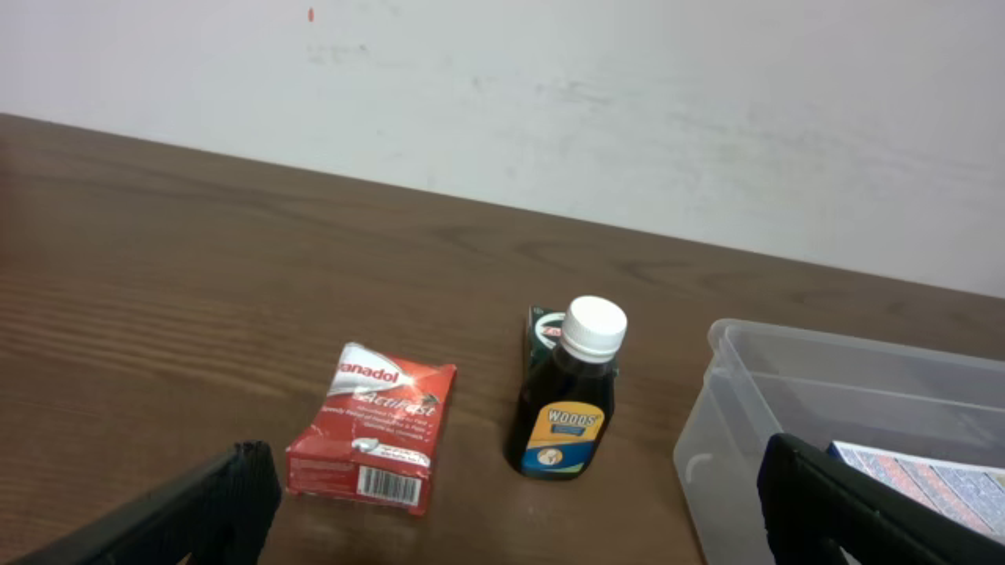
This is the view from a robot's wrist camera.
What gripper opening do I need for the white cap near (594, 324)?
1.2 inches.

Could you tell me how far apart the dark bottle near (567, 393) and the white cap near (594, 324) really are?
1.6 inches.

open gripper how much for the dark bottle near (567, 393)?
1.9 inches.

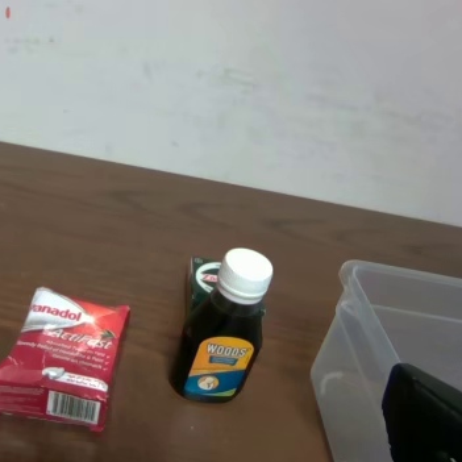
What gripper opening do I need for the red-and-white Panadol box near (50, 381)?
2.4 inches.

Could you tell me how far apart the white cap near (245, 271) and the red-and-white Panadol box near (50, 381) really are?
5.1 inches.

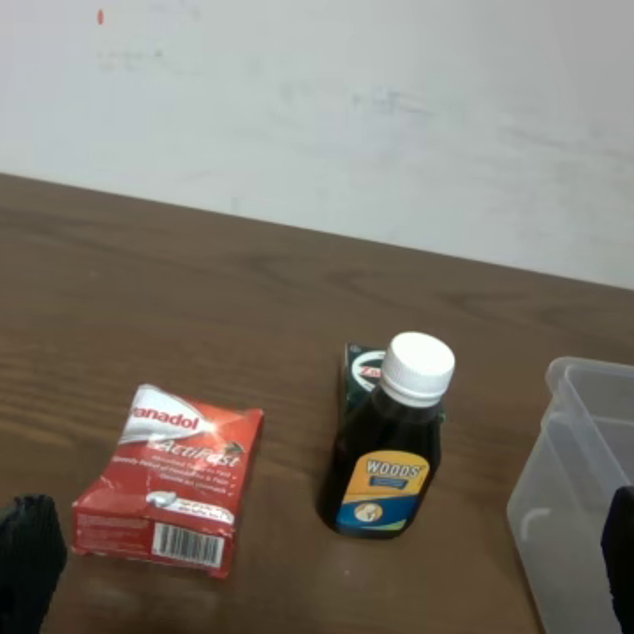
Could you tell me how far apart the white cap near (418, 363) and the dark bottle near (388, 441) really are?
1.6 inches.

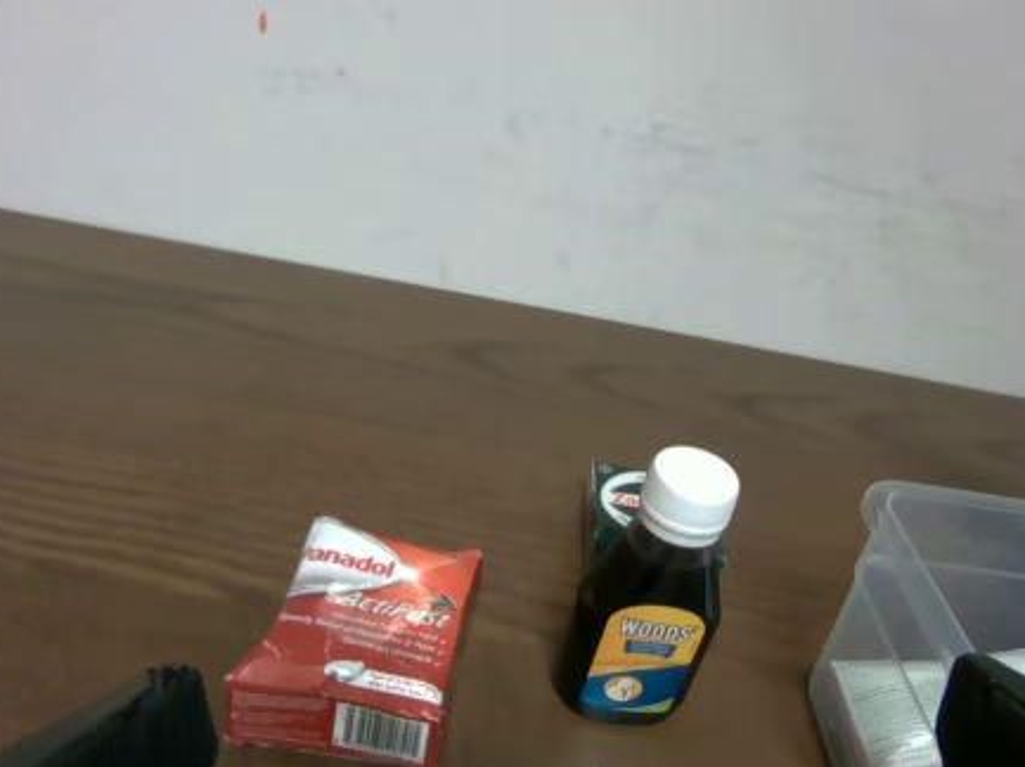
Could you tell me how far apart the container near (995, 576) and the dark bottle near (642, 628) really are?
6.2 inches.

